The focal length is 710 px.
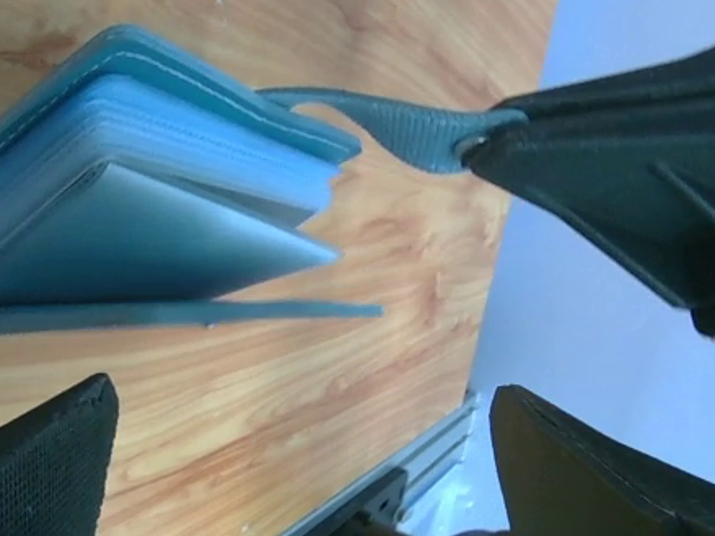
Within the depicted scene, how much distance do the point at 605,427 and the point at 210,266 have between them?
57.8 centimetres

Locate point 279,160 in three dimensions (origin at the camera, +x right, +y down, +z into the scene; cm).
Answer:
(-1.9, -2.5, 16.9)

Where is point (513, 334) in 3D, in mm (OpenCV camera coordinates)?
(152, 66, 699)

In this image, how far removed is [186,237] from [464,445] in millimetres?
611

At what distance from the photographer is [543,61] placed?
2.002 feet

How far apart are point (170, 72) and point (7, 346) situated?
0.092 metres

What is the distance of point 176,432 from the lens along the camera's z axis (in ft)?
0.834

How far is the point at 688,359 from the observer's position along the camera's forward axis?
640 mm

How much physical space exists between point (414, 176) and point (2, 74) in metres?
0.275

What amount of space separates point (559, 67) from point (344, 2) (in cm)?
41.9

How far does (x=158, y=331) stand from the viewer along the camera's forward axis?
230 mm

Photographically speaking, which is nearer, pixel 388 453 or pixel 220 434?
pixel 220 434

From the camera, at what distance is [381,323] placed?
1.371 ft

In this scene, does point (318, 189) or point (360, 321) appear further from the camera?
point (360, 321)

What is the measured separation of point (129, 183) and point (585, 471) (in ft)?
0.307

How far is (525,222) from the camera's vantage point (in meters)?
0.683

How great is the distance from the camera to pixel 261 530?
33.8 cm

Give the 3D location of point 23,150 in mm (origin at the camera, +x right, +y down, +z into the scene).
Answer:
(-63, -22, 129)

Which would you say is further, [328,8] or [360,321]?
[360,321]

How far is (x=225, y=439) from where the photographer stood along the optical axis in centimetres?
28.7

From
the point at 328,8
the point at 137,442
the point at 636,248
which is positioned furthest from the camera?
the point at 328,8

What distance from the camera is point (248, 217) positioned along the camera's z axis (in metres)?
0.168

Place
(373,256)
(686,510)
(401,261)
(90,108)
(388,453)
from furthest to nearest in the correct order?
(388,453)
(401,261)
(373,256)
(90,108)
(686,510)
